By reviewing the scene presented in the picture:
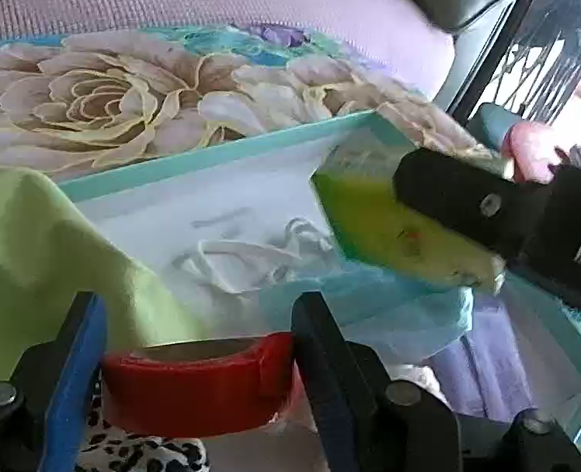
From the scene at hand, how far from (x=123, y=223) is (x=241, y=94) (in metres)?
0.167

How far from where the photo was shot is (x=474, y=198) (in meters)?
0.112

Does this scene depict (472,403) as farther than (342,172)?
Yes

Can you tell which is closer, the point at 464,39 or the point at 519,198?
the point at 519,198

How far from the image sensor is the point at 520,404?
0.701 ft

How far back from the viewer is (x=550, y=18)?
1.321 metres

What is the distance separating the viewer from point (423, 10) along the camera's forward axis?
0.750 metres

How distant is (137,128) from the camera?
281 mm

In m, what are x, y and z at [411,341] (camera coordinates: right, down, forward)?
(0.053, 0.046, 0.199)

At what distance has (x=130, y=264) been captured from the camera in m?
0.150

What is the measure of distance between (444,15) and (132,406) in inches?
32.67

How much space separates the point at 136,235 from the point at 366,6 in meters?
0.560

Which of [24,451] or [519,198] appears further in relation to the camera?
[519,198]

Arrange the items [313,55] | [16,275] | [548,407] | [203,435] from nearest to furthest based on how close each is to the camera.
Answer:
[203,435] < [16,275] < [548,407] < [313,55]

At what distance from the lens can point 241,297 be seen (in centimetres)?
22.1

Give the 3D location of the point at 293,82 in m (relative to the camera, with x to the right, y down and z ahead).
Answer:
(0.005, -0.124, 0.376)

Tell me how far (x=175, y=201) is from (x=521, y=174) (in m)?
0.359

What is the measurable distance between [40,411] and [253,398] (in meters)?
0.045

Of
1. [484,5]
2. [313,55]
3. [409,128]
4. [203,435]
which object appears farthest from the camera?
[484,5]

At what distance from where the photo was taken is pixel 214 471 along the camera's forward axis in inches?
6.62

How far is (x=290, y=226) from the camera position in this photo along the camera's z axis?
0.257 meters

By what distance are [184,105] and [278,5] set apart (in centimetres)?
27.2

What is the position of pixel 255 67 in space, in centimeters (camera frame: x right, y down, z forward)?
(-2.6, -13.8, 37.7)
